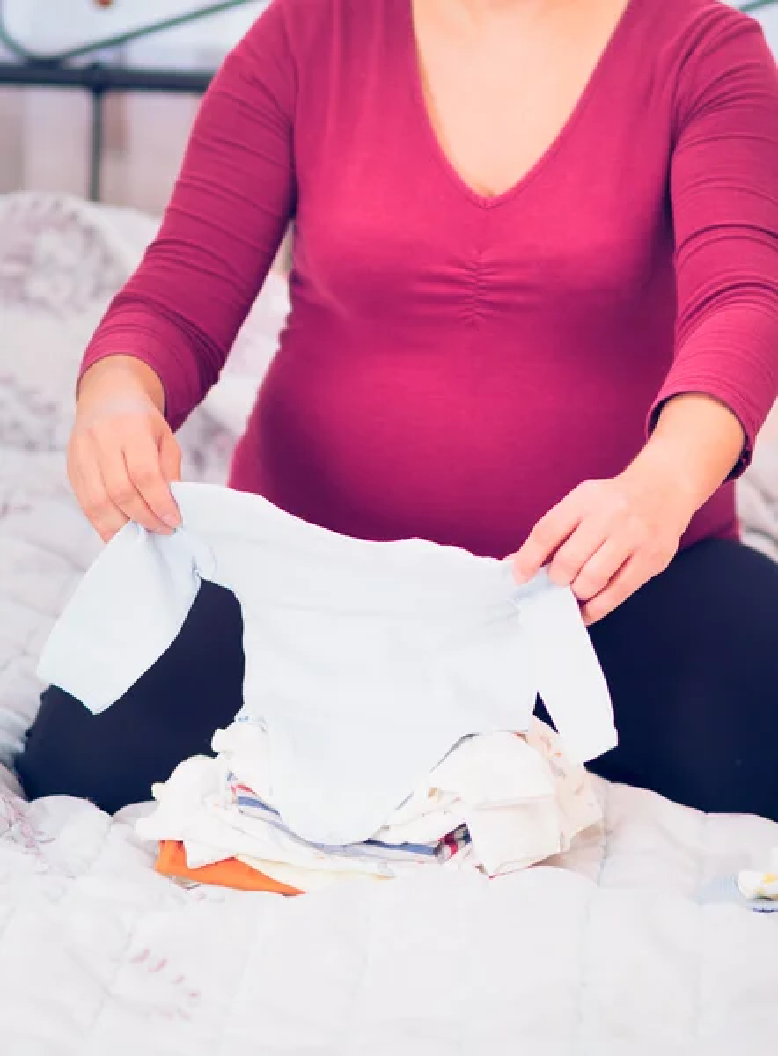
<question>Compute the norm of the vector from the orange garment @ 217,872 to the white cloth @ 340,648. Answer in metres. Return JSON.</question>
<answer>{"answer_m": 0.2}</answer>
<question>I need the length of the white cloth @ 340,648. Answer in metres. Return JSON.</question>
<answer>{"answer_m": 0.4}</answer>
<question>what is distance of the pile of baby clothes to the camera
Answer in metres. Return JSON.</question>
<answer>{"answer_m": 1.5}</answer>
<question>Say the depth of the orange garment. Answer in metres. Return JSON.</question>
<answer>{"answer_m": 1.5}</answer>
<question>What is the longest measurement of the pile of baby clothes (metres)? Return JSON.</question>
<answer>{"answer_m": 0.3}</answer>
